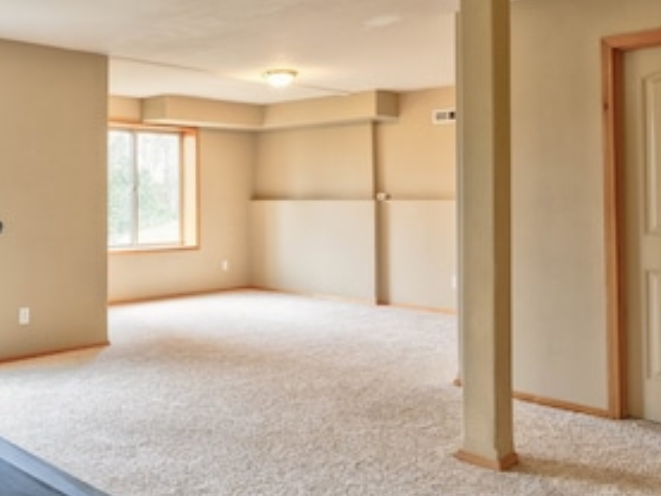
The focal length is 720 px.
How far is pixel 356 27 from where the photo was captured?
4.80 m

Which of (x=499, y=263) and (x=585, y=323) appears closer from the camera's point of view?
(x=499, y=263)

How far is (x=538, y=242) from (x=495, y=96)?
54.0 inches

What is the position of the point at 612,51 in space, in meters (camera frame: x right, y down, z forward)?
(1.42, -1.05, 4.07)

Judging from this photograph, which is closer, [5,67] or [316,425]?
[316,425]

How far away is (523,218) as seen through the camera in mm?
4416

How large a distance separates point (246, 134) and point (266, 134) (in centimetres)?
24

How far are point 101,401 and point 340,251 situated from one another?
4.64 meters

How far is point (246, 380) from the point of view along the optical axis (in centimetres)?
461

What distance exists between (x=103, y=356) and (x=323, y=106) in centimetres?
415

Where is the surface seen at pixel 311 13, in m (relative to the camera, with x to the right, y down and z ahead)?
(-0.13, -1.44, 4.34)

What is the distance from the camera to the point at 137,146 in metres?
7.86

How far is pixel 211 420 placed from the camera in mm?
3756

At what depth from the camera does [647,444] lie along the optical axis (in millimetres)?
3827

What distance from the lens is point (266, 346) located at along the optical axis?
222 inches

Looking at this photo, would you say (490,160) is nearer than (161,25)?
Yes

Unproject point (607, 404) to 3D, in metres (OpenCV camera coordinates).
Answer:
(1.38, 0.79, 4.25)

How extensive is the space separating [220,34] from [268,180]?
14.4 feet

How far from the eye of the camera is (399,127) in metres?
8.01

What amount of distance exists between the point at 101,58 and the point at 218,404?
2.80 metres

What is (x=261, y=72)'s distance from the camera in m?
6.22

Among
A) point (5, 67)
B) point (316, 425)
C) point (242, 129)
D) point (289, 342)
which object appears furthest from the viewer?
point (242, 129)

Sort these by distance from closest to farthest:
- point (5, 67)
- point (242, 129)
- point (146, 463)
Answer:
point (146, 463) < point (5, 67) < point (242, 129)
